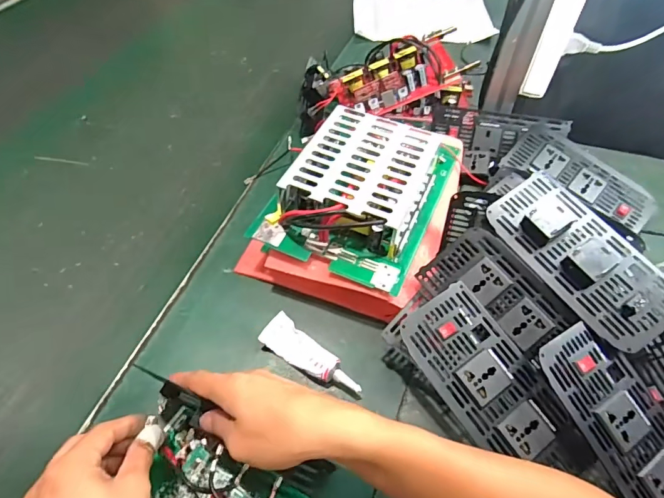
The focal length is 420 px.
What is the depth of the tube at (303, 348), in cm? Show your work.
Edges: (270, 320), (359, 396)
Real size ≈ 12.3 cm
Apparent size = √((359 − 270)² + (396 − 320)²) = 117 px
Distance from the camera = focal length × real size / apparent size = 420 × 12.3 / 117 = 44.2 cm
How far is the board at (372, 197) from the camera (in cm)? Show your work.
Edges: (403, 123), (332, 273)
Real size ≈ 19.6 cm
Apparent size = √((403 − 332)² + (273 − 123)²) = 166 px
Distance from the camera = focal length × real size / apparent size = 420 × 19.6 / 166 = 49.6 cm
